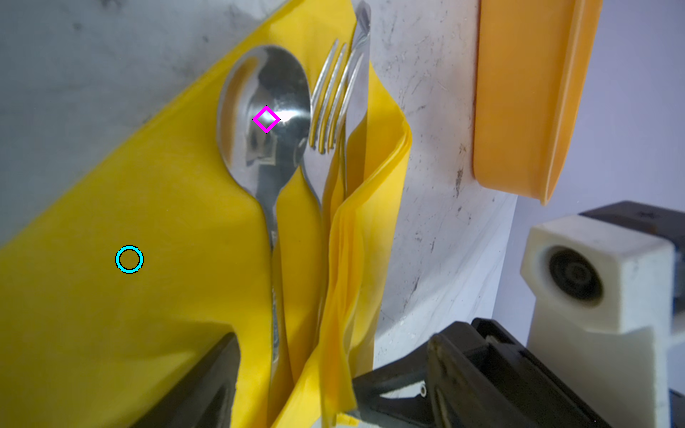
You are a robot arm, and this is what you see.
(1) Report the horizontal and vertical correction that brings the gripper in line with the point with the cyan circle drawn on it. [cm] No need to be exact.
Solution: left by 6 cm, up by 5 cm
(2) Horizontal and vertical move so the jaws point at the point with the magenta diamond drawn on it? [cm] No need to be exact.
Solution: left by 2 cm, up by 8 cm
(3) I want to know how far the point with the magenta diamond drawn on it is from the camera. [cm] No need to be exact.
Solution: 8 cm
